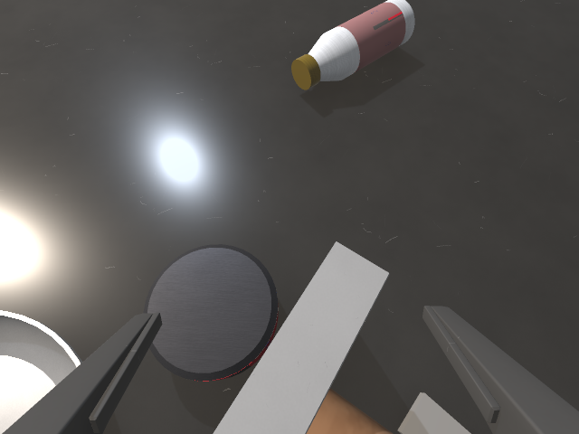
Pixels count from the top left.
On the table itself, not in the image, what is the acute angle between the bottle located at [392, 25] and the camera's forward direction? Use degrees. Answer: 47 deg
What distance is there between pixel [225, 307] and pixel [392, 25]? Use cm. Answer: 32.1 cm
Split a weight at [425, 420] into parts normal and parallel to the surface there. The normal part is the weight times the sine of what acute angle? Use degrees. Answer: 90 deg
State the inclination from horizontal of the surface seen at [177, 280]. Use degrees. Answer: 0 deg
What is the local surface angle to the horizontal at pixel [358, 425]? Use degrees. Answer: 41 deg
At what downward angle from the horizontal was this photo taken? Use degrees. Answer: 63 deg
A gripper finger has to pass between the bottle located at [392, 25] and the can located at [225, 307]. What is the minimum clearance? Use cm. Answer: 18.4 cm
